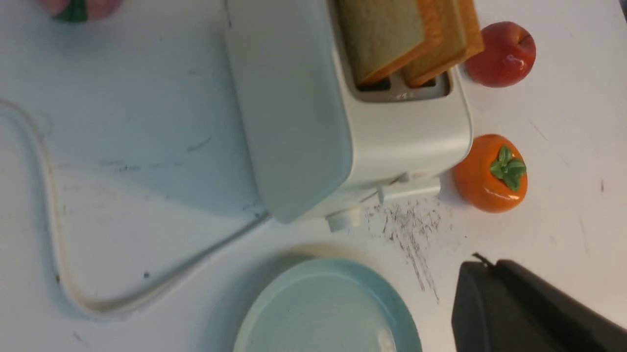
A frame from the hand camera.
Question: So how far away from us is the plate located at (328,313) in this picture? I need it in mm. Answer in JSON.
Answer: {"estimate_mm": 417}

Question: Compute the depth of the bread machine located at (294,112) in camera coordinates. I need it in mm. Answer in JSON.
Answer: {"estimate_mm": 322}

Question: I want to know how far the surface at (149,22) is from the camera. I need it in mm. Answer in JSON.
Answer: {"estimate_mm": 400}

Question: how far is it the plate located at (328,313) to the surface at (265,259)
I need it in mm. Answer in JSON.
Answer: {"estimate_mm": 81}

Question: Could you estimate how far the surface at (265,259) is from the camera? I need it in mm. Answer in JSON.
Answer: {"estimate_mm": 397}

Question: Give me the depth of the surface at (173,135). I need it in mm. Answer in JSON.
Answer: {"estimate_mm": 386}

Question: Quick one: depth of the surface at (474,287)? I need it in mm. Answer in JSON.
Answer: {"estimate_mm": 102}

